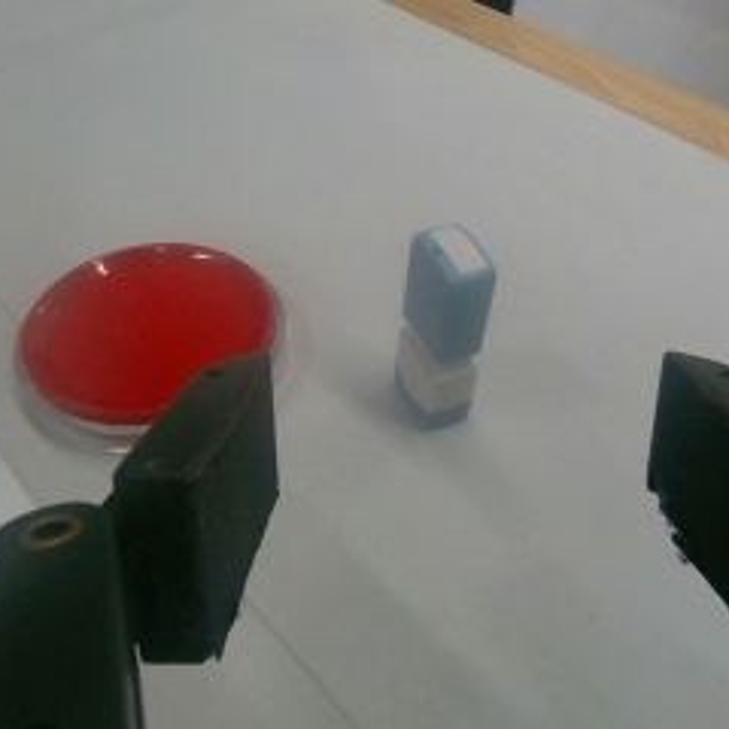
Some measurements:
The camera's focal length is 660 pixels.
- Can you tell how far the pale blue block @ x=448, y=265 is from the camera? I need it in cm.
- 16.3 cm
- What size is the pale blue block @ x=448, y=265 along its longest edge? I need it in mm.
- 36 mm
